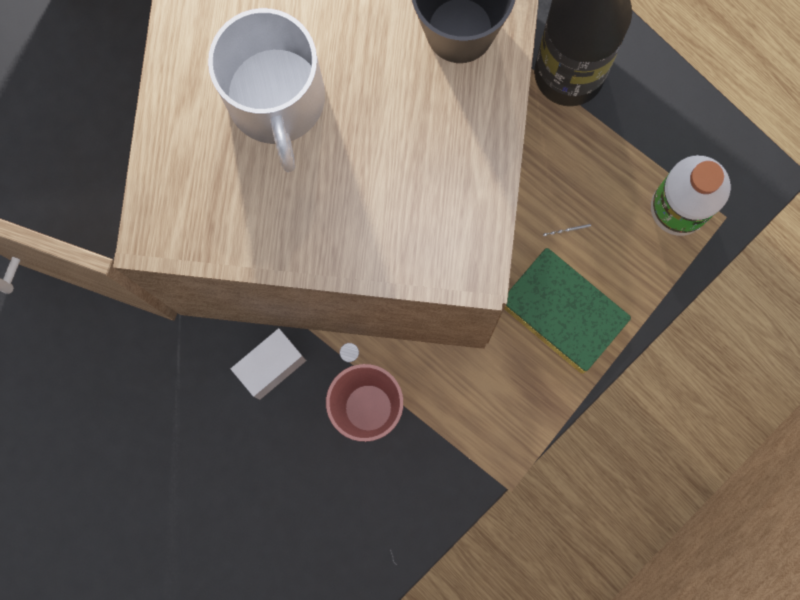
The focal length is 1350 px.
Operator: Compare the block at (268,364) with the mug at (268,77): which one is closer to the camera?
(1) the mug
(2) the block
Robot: (1) the mug
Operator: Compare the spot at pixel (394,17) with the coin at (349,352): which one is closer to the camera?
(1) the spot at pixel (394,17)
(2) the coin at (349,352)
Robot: (1) the spot at pixel (394,17)
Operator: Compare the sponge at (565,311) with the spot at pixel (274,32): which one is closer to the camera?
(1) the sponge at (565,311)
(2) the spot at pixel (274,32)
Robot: (2) the spot at pixel (274,32)
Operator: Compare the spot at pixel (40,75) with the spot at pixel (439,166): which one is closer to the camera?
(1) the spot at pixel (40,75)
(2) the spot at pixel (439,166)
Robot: (2) the spot at pixel (439,166)
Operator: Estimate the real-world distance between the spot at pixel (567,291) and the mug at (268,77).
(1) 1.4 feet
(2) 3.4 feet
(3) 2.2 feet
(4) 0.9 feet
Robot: (1) 1.4 feet
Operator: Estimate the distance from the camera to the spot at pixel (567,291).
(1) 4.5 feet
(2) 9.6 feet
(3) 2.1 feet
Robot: (1) 4.5 feet
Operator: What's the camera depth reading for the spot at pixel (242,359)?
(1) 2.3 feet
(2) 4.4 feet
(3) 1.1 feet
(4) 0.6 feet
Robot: (2) 4.4 feet
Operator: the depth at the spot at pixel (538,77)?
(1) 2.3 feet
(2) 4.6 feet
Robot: (2) 4.6 feet
